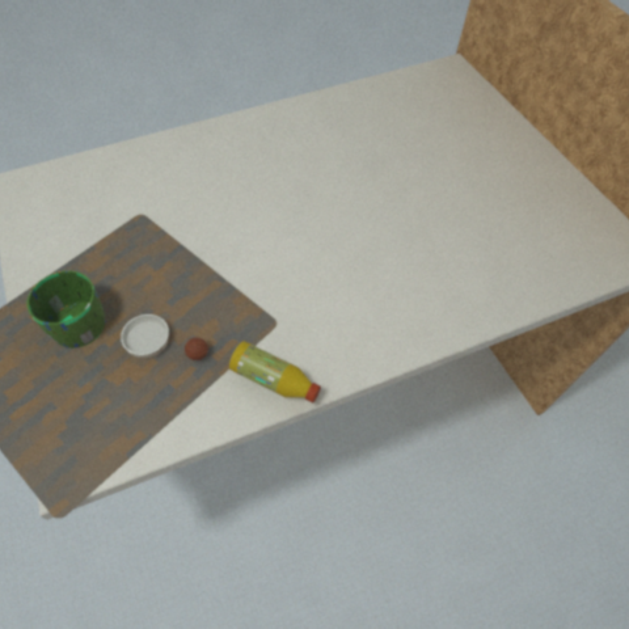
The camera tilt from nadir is 33°.
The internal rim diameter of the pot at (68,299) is 101 millimetres.
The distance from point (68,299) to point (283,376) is 417 millimetres.
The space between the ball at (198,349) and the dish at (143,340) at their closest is 34 millimetres.
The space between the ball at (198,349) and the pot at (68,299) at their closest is 153 millimetres.
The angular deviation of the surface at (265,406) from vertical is 90°.
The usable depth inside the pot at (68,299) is 81 millimetres.
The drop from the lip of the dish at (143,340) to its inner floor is 16 millimetres.
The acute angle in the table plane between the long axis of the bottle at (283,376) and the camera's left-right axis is 27°.
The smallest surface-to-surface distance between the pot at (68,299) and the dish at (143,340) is 40 millimetres.
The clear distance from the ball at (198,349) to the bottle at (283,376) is 50 millimetres.
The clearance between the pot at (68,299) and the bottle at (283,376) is 238 millimetres.
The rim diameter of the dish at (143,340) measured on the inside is 74 millimetres.
